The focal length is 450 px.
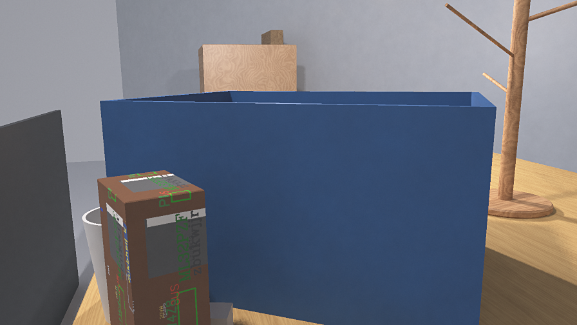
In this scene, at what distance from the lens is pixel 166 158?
479mm

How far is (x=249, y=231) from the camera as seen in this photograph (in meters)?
0.461

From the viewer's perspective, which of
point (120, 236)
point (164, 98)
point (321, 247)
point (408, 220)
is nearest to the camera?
point (120, 236)

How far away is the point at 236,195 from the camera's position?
0.458 metres

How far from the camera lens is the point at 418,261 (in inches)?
15.97

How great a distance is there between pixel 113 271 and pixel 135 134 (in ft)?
0.546

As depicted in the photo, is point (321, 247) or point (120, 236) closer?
point (120, 236)

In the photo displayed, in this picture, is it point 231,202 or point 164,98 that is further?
point 164,98

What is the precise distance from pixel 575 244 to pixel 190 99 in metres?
0.598

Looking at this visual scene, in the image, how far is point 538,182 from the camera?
3.348 ft

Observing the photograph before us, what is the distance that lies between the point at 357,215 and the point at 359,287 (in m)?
0.072

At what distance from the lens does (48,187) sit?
161.1 cm

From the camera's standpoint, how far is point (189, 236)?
345 millimetres

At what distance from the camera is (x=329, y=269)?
1.435 ft

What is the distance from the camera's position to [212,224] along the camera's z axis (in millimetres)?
474

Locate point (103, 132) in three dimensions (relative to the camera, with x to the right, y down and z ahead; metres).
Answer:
(-0.207, -0.034, 0.502)

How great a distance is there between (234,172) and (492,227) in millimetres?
483

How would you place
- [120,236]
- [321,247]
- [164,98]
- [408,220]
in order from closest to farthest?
[120,236] → [408,220] → [321,247] → [164,98]

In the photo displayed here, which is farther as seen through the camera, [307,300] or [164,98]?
[164,98]

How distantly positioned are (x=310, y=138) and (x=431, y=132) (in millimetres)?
107

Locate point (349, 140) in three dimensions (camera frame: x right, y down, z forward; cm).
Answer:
(5.5, -2.0, 40.7)

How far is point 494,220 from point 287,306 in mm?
464

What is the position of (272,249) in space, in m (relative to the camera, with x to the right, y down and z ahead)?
(-0.016, 0.089, 0.455)
